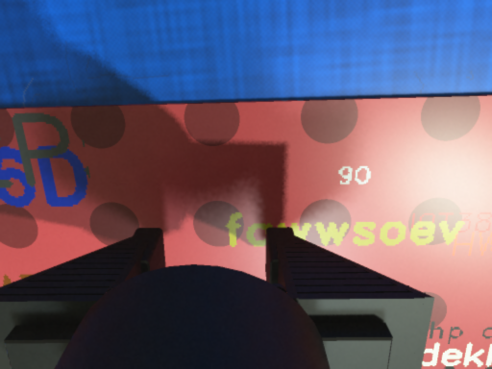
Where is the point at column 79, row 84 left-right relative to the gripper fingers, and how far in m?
0.048m left
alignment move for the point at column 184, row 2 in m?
0.009m left; 0.083m up
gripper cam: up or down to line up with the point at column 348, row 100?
up
